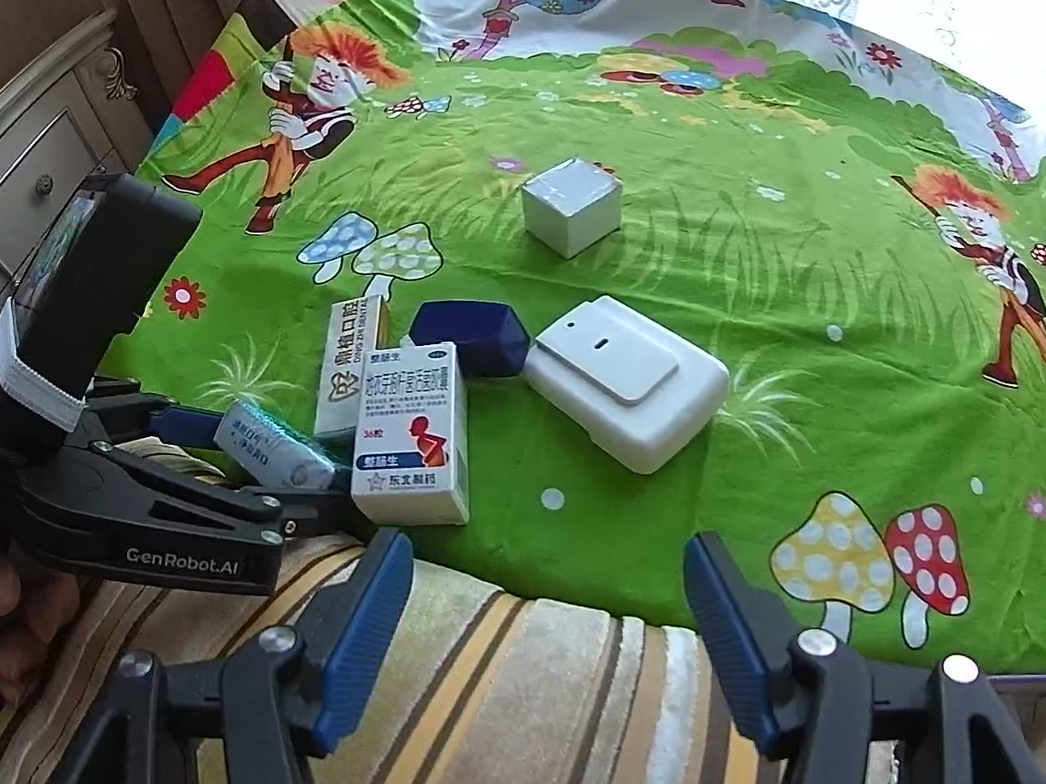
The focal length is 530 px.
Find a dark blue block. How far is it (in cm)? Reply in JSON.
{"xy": [491, 339], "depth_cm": 22.1}
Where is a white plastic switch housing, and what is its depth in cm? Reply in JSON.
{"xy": [643, 389], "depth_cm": 21.5}
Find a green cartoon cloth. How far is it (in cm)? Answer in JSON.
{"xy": [932, 301], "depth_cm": 27.2}
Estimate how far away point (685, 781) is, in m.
0.111
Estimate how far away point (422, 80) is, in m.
0.427
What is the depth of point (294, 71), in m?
0.366
